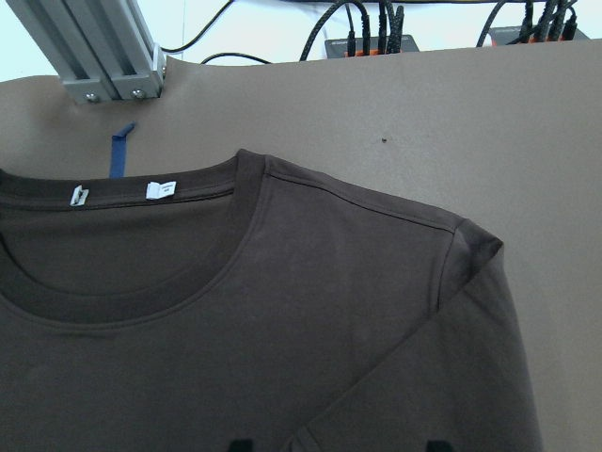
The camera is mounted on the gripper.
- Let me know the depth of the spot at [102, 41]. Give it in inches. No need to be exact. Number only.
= 12
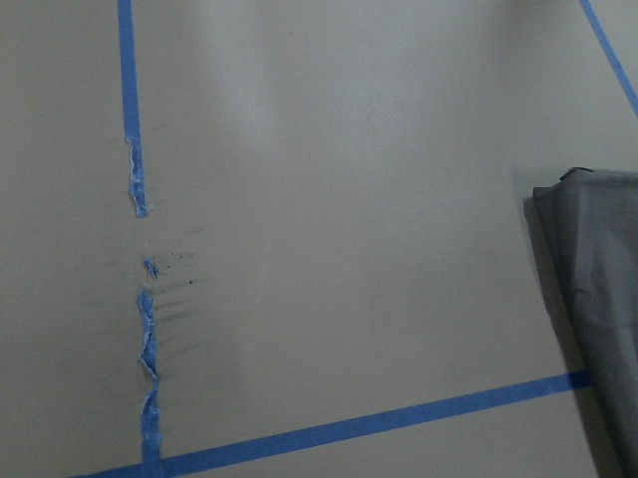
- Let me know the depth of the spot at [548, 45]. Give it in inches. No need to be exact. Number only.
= 15
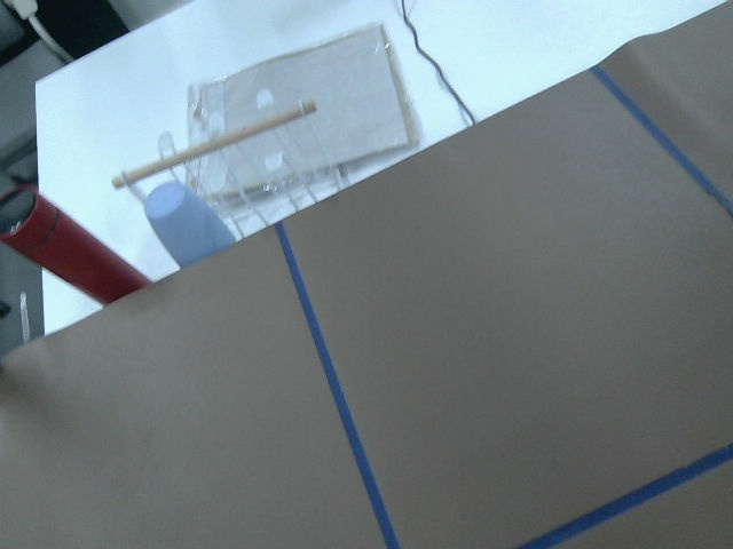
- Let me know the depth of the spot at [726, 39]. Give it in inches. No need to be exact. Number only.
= 20
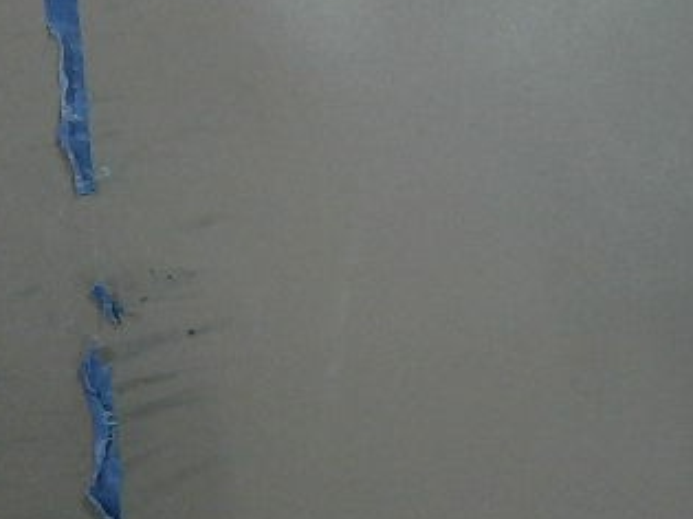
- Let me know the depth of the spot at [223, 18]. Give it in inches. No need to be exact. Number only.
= 13
